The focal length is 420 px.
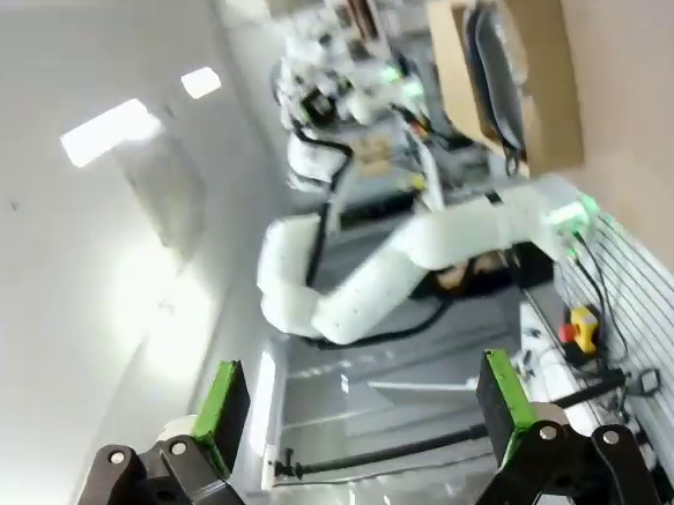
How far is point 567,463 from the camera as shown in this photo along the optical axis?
0.290 ft

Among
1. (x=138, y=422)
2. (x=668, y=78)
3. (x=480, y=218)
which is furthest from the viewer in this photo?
(x=138, y=422)

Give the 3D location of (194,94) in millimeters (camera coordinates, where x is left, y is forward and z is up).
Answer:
(1422, 3866, 1591)

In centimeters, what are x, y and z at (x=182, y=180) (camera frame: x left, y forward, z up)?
(124.9, 321.9, 58.1)

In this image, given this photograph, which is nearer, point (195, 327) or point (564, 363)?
point (564, 363)

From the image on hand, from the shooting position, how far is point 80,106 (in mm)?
2107

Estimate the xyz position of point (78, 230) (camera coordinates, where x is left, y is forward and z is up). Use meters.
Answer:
(1.360, 1.927, 0.120)

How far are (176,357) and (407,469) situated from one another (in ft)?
5.983

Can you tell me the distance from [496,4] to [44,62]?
244.9 centimetres

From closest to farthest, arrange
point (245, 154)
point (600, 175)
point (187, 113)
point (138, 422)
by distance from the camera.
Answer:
point (600, 175), point (138, 422), point (187, 113), point (245, 154)

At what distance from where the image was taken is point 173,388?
234.9 centimetres

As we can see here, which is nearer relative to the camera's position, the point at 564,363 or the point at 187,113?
the point at 564,363

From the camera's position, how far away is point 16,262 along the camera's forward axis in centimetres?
146.6

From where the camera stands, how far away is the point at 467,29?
0.455 m

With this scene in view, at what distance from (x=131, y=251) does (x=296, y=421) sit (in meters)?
2.115

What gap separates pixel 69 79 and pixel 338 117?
2.108 meters

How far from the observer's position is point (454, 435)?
59.6cm

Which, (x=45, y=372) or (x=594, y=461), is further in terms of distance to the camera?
(x=45, y=372)

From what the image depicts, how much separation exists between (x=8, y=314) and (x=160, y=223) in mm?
1464

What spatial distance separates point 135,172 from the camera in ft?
8.503

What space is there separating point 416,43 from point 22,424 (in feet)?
8.658

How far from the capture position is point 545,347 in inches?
37.06

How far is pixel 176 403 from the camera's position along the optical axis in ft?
7.618
